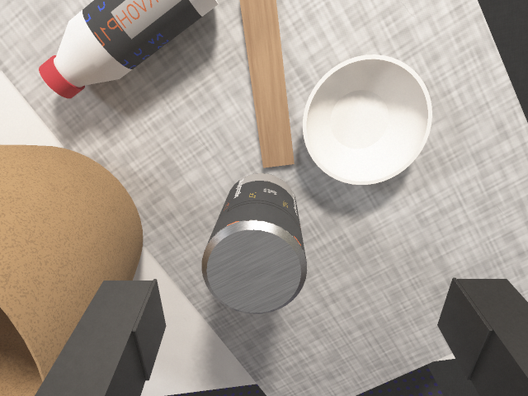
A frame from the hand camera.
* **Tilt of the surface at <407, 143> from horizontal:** 50°
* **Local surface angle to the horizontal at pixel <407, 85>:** 53°
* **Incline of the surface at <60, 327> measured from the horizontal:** 88°
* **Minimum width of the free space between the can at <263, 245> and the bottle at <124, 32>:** 12 centimetres
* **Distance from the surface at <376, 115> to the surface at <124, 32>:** 20 centimetres
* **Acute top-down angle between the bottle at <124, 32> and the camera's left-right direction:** 33°
